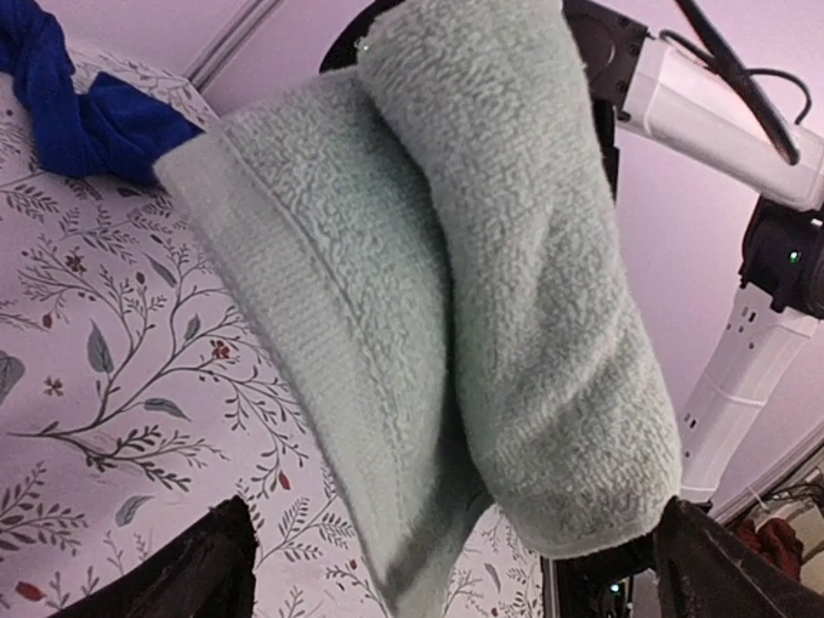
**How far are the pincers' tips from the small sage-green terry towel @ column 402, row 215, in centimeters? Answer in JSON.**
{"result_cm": 6.6}

